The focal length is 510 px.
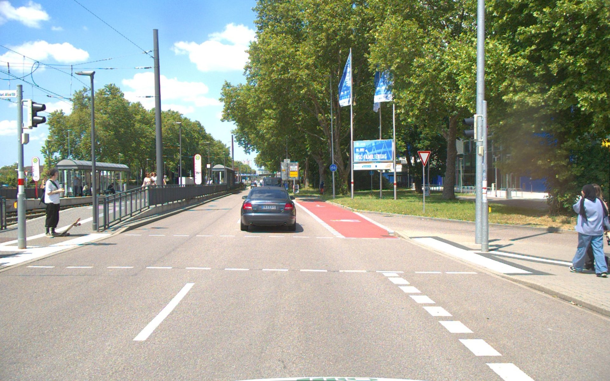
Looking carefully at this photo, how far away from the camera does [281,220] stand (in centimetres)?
1585

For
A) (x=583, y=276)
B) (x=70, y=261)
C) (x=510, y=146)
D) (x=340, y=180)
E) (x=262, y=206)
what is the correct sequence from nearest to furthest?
1. (x=583, y=276)
2. (x=70, y=261)
3. (x=262, y=206)
4. (x=510, y=146)
5. (x=340, y=180)

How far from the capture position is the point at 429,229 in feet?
60.6

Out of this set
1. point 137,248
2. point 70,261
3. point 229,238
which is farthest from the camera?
point 229,238

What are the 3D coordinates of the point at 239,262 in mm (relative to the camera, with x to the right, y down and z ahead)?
(-1382, 1391, 9997)

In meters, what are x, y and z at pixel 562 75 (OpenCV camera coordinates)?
(10.60, -4.47, 21.52)

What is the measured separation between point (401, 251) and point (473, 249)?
1955mm

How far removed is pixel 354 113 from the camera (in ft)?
156

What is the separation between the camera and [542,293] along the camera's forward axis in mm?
7415

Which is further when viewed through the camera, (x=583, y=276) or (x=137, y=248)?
(x=137, y=248)

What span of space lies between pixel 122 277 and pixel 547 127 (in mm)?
18436

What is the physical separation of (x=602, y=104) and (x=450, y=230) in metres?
7.35

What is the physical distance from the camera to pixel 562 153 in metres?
21.4

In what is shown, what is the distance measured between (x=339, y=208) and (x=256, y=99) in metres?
22.6

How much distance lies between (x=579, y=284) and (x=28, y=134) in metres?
11.4

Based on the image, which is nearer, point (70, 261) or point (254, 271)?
point (254, 271)

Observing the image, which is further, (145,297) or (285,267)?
(285,267)

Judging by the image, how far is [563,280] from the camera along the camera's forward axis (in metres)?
8.15

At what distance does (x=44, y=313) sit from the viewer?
19.5 feet

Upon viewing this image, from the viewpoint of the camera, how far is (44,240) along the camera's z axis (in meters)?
13.3

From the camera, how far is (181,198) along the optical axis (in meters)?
30.0

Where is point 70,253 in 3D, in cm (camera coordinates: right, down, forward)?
(-506, 133, 1085)

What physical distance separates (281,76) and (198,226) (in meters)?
23.4
